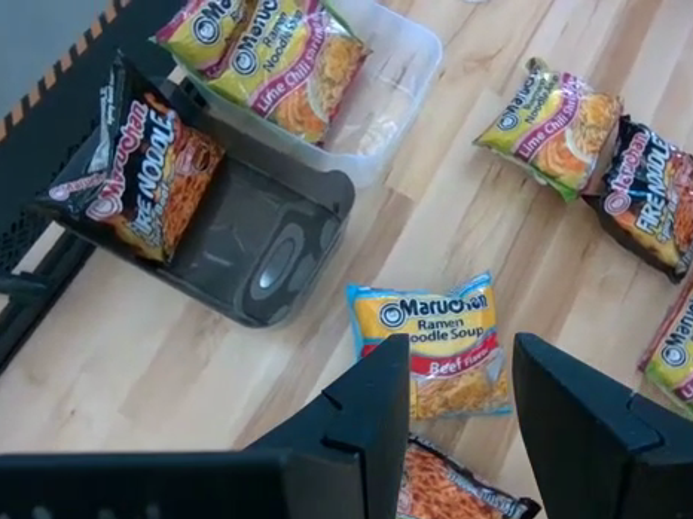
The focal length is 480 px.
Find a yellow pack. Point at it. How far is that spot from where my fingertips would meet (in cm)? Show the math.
Where the fingertips would meet: at (460, 356), depth ≈ 11.0 cm
Yellow pack: at (446, 321), depth ≈ 39.4 cm
Ahead = object depth - fingertip depth = 39.4 - 11.0 = 28.4 cm
Right of the fingertips ≈ 1.5 cm
Down from the fingertips ≈ 2.2 cm
Total distance = √(ahead² + right² + down²) = √(28.4² + 1.5² + 2.2²) = 28.5 cm
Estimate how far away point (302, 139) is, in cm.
42.8
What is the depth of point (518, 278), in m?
0.458
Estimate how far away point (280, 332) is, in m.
0.419
